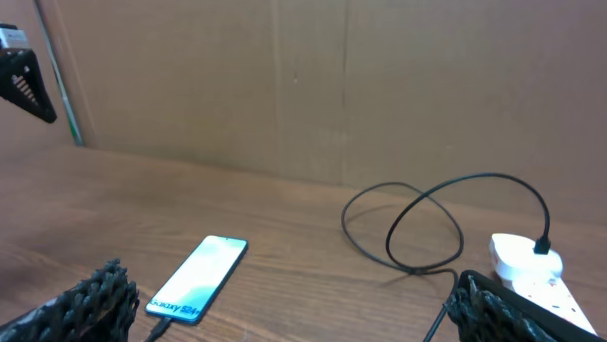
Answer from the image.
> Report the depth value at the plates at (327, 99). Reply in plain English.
No plates in view, so I can't say.
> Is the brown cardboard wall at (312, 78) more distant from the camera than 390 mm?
yes
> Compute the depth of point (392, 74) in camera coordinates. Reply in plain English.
Seen from the camera, point (392, 74) lies at a depth of 577 mm.
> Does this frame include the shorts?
no
